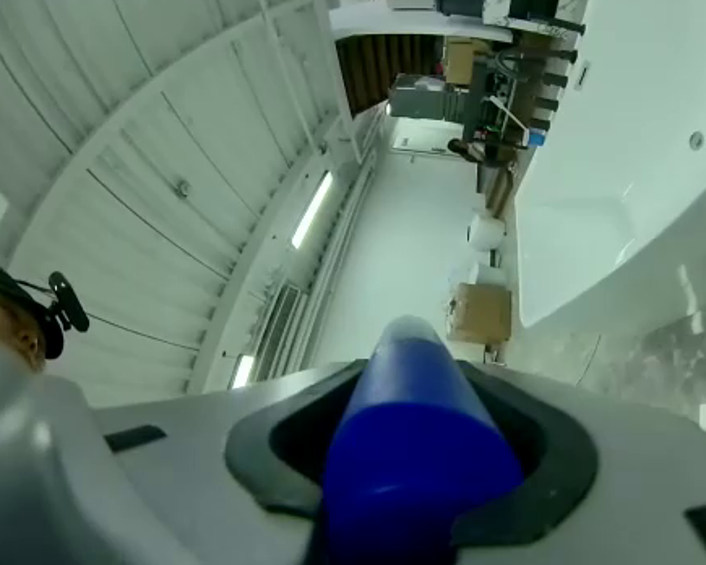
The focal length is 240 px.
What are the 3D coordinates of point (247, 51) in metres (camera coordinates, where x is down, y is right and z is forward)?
(-2.006, -1.098, 1.625)

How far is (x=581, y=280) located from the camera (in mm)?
705

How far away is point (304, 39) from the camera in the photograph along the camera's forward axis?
2.107 metres

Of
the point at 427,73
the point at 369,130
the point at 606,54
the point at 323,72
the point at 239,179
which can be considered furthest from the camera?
the point at 369,130

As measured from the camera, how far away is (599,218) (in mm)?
702

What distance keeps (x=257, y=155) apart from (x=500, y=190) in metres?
3.241

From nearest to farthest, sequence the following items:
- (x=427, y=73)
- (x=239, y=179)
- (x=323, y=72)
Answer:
(x=239, y=179) < (x=323, y=72) < (x=427, y=73)

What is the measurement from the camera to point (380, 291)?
12.071 ft

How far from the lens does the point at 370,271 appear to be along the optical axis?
3.823 meters

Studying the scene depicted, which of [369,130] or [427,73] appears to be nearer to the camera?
[427,73]

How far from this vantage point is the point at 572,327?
2.188 ft

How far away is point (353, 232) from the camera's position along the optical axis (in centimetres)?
415.7

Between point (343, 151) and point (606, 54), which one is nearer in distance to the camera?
point (606, 54)

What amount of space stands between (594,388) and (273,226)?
9.433ft

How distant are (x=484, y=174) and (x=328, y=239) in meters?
3.135

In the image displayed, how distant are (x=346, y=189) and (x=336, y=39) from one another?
2396 millimetres

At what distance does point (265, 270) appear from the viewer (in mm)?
2920

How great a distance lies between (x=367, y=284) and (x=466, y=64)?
10.730 feet

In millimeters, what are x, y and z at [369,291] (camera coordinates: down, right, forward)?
(138, 240, 3722)

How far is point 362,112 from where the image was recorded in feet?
12.271

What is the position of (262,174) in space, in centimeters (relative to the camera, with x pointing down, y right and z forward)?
(-110.2, -100.4, 244.0)

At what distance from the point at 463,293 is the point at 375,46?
3826 millimetres

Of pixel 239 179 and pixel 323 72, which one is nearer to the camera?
pixel 239 179
